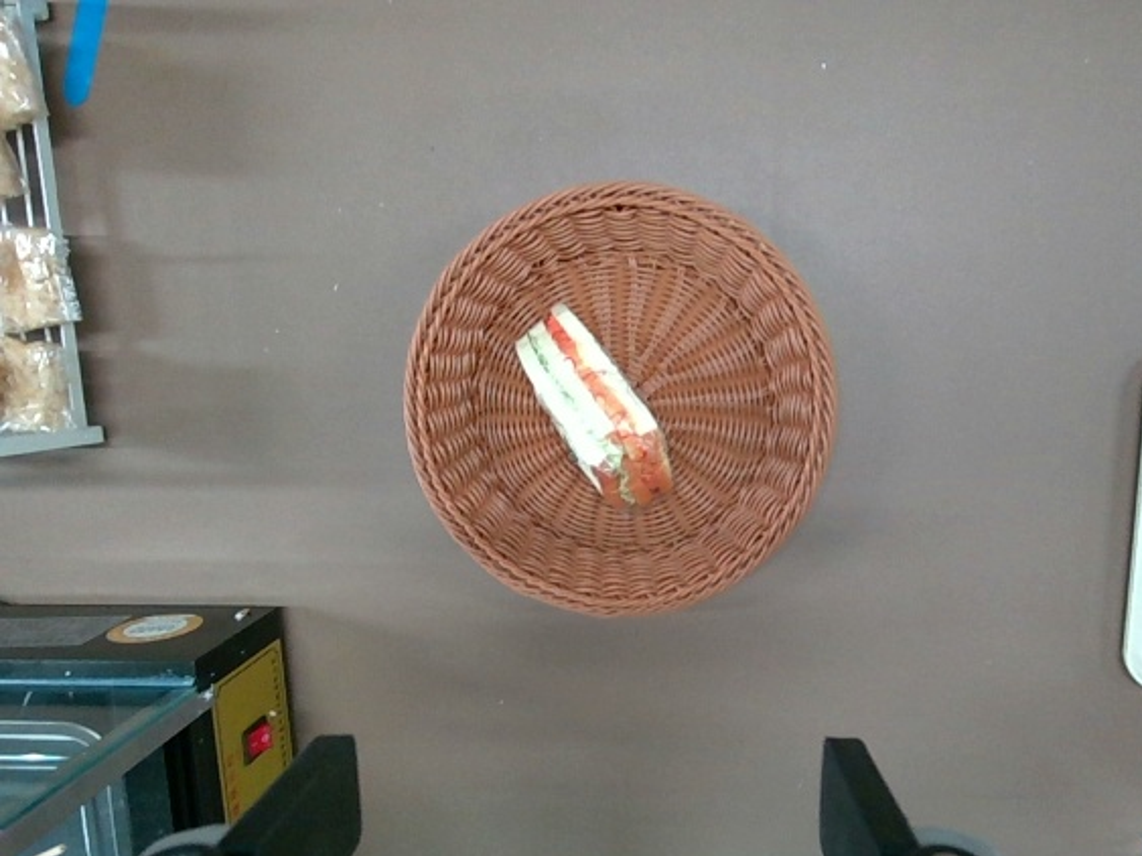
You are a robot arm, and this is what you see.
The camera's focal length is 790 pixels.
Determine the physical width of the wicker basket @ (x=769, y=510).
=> My estimate is 0.293 meters.
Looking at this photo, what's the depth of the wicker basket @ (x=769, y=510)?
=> About 0.555 meters.
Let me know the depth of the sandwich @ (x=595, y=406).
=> Around 0.481 meters.
